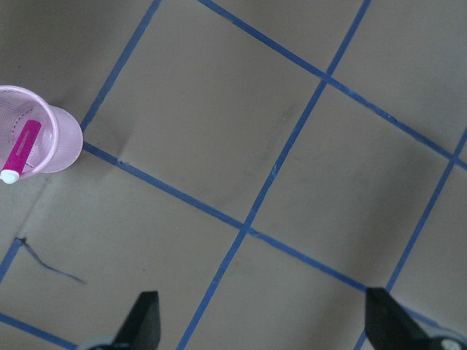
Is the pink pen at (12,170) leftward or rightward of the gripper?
left
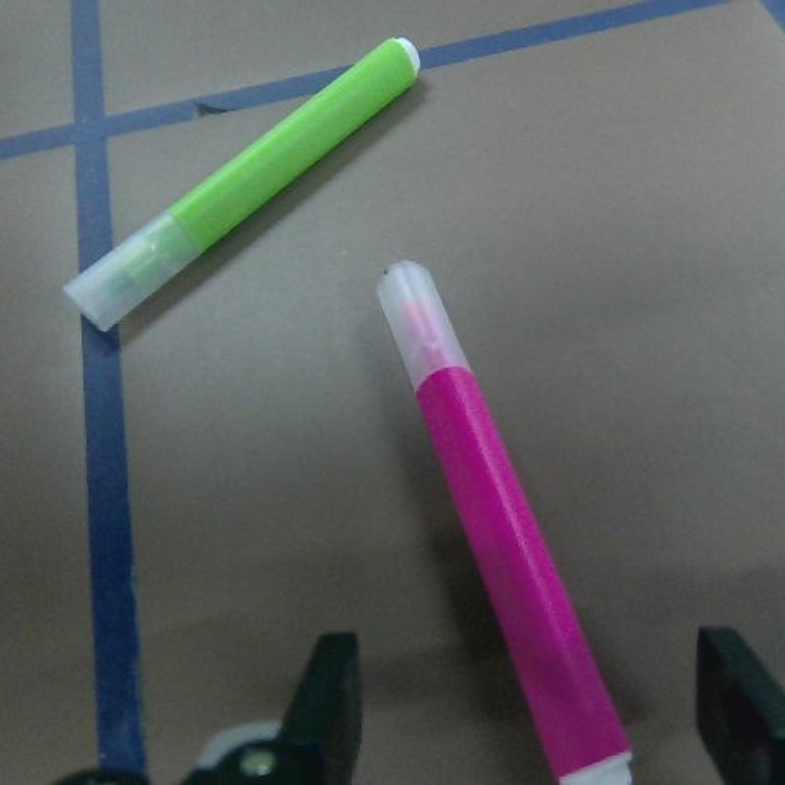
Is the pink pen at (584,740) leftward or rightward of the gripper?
right
